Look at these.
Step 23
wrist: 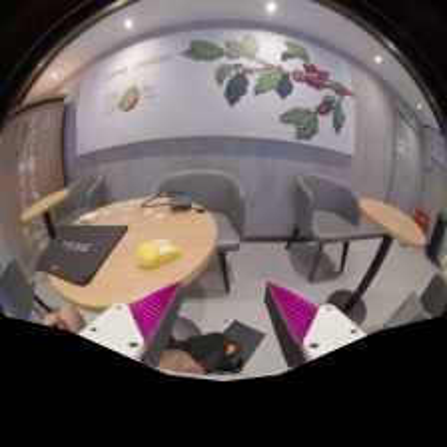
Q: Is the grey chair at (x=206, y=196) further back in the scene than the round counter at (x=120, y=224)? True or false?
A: true
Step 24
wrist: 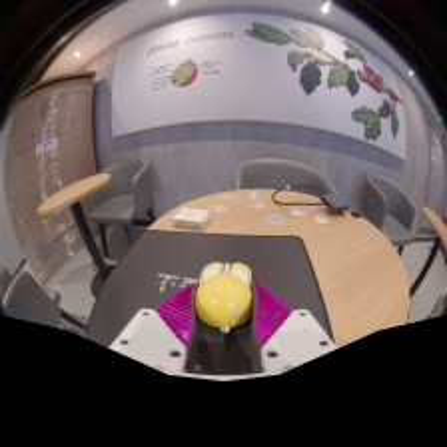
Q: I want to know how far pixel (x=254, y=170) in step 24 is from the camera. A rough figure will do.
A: 42 inches
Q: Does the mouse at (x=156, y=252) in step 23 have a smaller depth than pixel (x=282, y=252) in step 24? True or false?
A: false
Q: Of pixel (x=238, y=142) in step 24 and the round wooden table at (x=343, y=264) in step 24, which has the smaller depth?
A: the round wooden table at (x=343, y=264) in step 24
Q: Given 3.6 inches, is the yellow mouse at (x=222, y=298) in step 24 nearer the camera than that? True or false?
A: false
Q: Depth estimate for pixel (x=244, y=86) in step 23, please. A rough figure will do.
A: 43 inches
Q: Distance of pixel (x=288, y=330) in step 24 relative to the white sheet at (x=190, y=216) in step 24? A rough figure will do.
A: 11 inches
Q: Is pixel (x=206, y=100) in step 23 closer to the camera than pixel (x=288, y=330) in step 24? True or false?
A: false
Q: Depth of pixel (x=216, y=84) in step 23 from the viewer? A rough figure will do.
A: 43 inches
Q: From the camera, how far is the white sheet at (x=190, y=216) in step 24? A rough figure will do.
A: 13 inches
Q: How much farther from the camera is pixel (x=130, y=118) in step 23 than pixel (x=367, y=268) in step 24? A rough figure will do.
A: 39 inches
